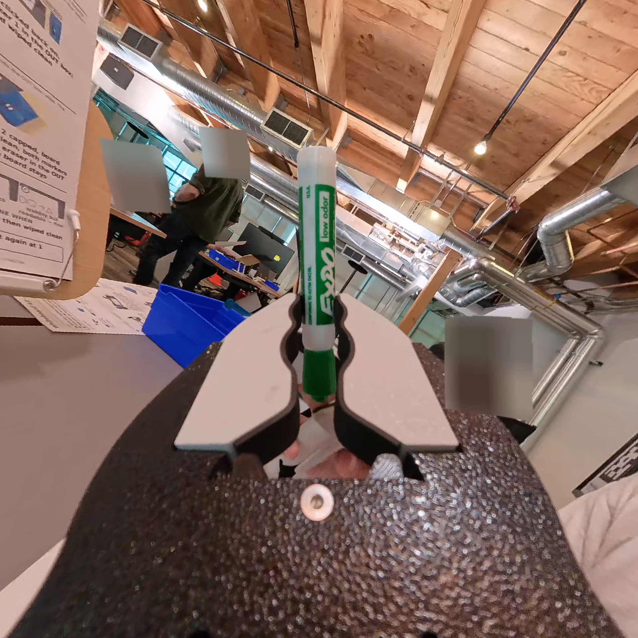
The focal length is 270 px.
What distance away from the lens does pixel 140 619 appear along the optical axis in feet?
0.121

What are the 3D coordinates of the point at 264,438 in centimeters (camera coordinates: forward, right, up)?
(6.7, -1.4, -3.0)

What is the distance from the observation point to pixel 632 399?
2.461 m

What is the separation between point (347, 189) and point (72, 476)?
4200 millimetres

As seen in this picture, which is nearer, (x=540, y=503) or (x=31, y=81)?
(x=540, y=503)

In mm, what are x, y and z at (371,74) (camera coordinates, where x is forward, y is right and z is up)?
(3009, 588, 2747)

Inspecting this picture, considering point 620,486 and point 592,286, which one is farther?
point 592,286

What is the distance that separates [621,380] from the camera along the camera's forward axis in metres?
2.677

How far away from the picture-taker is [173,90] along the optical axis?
4.327 metres

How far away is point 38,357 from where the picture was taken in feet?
1.056

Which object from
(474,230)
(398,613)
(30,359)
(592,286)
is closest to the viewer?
(398,613)

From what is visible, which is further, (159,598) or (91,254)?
(91,254)

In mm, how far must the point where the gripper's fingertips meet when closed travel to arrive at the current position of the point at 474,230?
4597

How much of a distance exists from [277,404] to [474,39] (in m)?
3.326

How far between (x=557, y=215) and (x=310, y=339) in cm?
309.1

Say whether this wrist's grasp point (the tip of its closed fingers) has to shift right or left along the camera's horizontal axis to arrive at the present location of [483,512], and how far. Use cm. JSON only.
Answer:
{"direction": "right", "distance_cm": 3.2}

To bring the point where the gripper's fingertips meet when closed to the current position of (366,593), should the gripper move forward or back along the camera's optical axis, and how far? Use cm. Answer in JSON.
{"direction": "back", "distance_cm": 10.4}

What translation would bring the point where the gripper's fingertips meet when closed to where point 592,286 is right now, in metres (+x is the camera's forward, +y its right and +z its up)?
(3.096, 3.316, 0.385)

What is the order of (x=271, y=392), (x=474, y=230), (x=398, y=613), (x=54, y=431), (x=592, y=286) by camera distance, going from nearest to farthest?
(x=398, y=613) < (x=271, y=392) < (x=54, y=431) < (x=592, y=286) < (x=474, y=230)

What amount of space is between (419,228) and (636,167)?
2.245 meters

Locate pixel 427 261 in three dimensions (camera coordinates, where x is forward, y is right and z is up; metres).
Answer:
(4.961, 2.017, 1.069)

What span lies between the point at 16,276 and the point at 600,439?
3895mm

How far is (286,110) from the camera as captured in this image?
4.388m

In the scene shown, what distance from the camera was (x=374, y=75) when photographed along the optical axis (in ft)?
9.801

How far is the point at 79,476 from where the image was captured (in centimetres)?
23.0

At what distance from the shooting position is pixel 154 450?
0.061m

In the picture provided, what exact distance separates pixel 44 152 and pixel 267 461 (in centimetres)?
38.7
